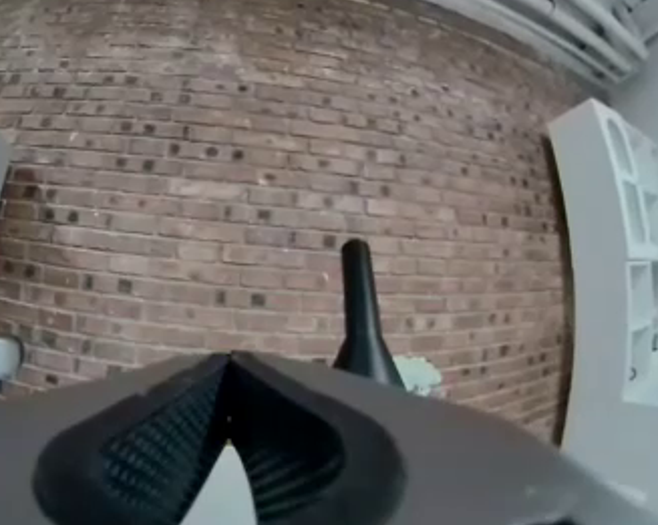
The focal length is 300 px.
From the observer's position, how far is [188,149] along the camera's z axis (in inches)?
29.87

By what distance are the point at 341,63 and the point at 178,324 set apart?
102.7cm

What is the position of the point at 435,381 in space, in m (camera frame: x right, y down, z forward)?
(0.239, 0.261, 0.689)

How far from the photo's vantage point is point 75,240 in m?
0.63

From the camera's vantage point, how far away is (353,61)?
995 mm

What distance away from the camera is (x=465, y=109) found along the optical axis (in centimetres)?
117.6

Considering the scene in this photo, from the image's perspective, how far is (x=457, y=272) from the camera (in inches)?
42.14

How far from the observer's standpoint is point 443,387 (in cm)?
102.8

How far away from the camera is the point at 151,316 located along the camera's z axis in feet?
2.33

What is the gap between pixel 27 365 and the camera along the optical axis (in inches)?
22.29

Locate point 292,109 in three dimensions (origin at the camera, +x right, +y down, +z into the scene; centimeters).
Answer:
(-9.7, -48.4, 88.9)

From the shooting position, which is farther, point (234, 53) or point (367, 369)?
point (234, 53)

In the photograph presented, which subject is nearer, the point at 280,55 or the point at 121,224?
the point at 121,224

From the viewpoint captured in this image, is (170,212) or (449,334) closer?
(170,212)

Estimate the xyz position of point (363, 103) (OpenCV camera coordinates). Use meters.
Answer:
(0.142, -0.540, 0.988)

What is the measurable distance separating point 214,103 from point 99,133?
0.37 metres

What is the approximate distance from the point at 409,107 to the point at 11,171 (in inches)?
54.35

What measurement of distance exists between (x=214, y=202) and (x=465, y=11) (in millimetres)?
1632

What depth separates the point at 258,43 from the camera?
2.829ft

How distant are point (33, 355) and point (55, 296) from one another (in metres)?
0.18

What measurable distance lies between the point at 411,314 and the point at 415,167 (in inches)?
18.94
